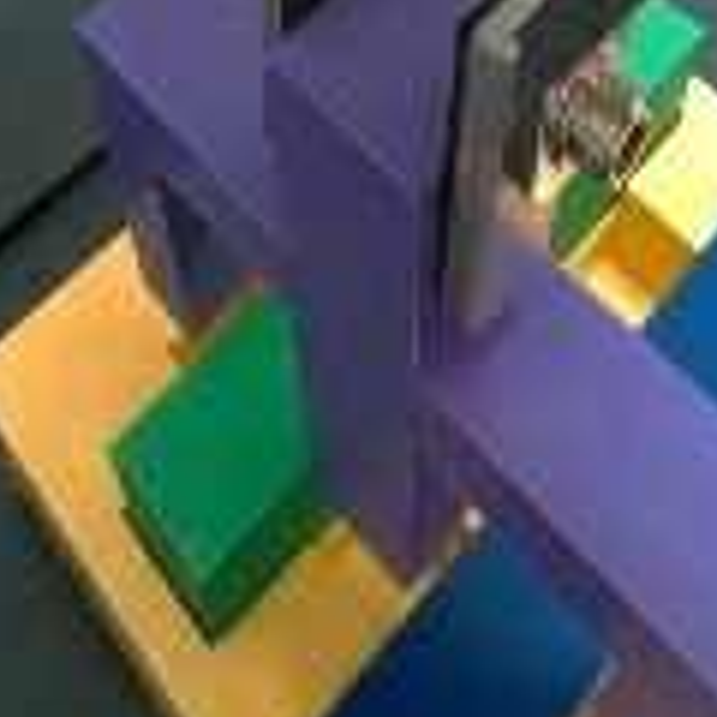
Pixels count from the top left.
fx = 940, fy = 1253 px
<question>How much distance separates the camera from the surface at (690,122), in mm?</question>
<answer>311 millimetres</answer>
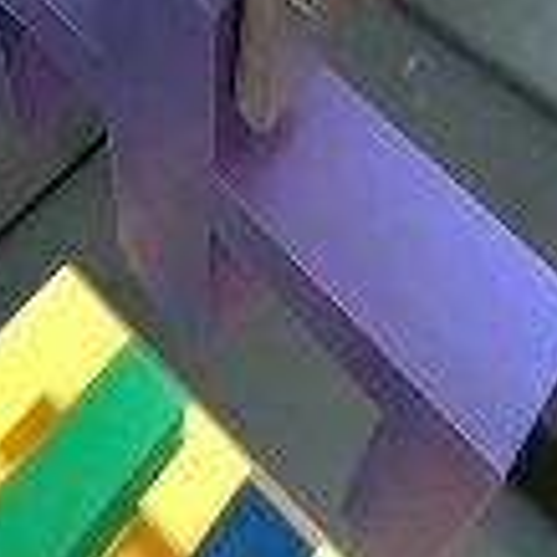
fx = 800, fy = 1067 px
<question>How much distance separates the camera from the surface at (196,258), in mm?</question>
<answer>175 millimetres</answer>
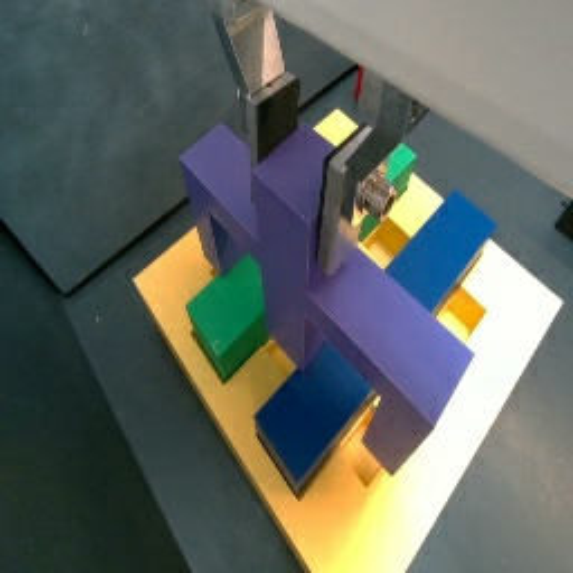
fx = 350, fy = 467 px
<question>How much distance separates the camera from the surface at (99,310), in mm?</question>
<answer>320 millimetres</answer>
